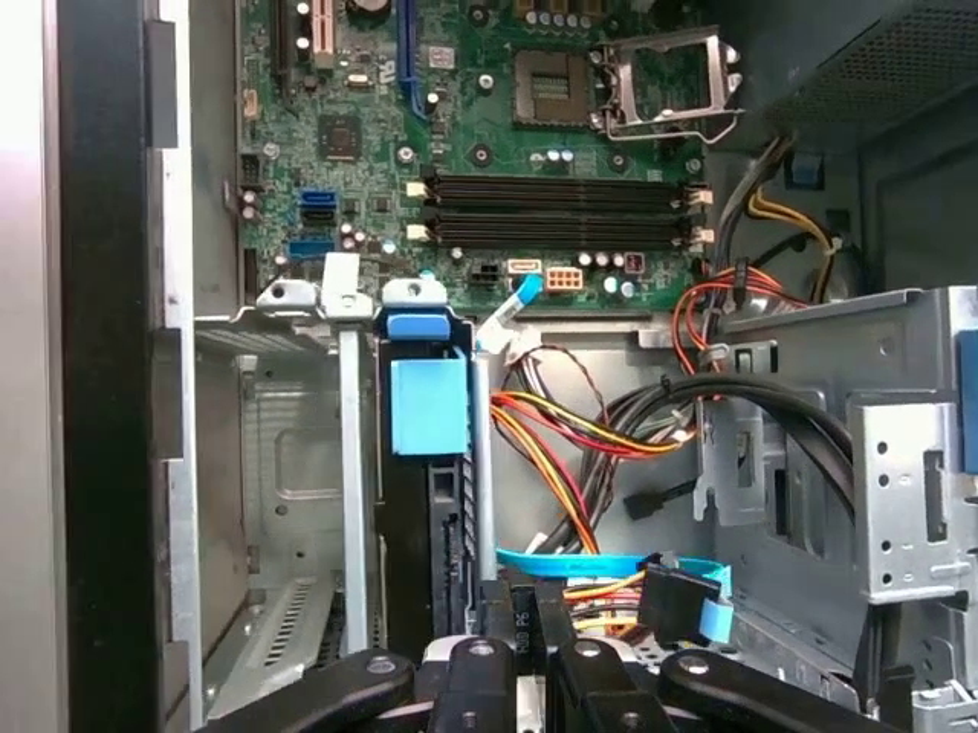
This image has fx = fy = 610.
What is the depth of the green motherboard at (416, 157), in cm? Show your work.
Real size: about 24.0 cm
Edges: (242, 157), (700, 157)
Size in the image = 700 - 242 = 458 px
Distance = focal length * real size / size in the image = 610 * 24.0 / 458 = 32.0 cm
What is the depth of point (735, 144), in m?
0.338
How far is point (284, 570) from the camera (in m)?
0.305
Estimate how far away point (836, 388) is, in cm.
24.0
